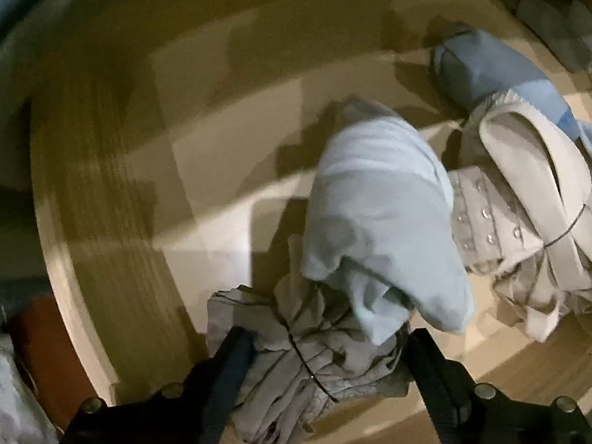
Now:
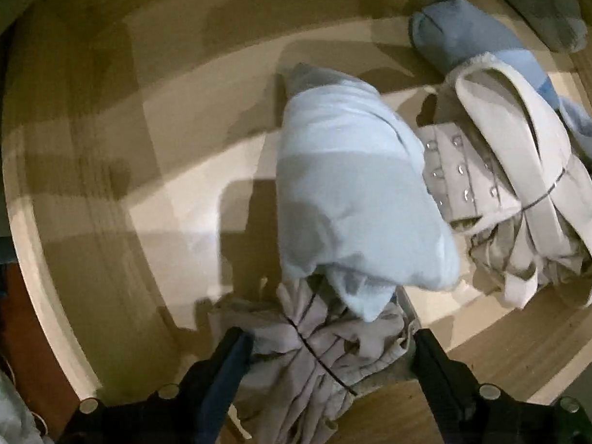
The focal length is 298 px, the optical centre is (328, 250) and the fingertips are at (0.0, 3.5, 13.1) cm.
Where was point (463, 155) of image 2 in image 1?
[486, 198]
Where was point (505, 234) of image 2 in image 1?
[528, 270]
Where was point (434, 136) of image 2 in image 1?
[458, 181]
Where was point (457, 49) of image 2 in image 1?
[479, 84]
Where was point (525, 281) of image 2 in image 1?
[546, 315]
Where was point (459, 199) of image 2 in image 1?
[484, 242]
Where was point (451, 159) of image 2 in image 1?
[475, 203]
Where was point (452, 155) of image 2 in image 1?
[476, 199]
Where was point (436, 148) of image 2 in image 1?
[461, 192]
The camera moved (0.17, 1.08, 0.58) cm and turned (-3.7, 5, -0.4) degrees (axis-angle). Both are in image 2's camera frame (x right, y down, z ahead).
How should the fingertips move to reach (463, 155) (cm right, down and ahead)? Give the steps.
In image 1: (486, 198)
Lens distortion: too large to triangulate
Estimated depth ≈ 11.5 cm
Right of the camera ≈ 5.8 cm
Down from the camera ≈ -4.2 cm
Offset = (right, down, depth) − fingertips = (5.8, -4.2, 11.5) − (0.0, 3.5, 13.1) = (5.8, -7.7, -1.6) cm
Would closing now pinch that exact spot? no
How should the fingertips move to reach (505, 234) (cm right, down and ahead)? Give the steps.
In image 1: (528, 270)
Lens distortion: too large to triangulate
Estimated depth ≈ 13.8 cm
Right of the camera ≈ 9.4 cm
Down from the camera ≈ -0.9 cm
Offset = (right, down, depth) − fingertips = (9.4, -0.9, 13.8) − (0.0, 3.5, 13.1) = (9.4, -4.4, 0.7) cm
Would closing now pinch that exact spot? no
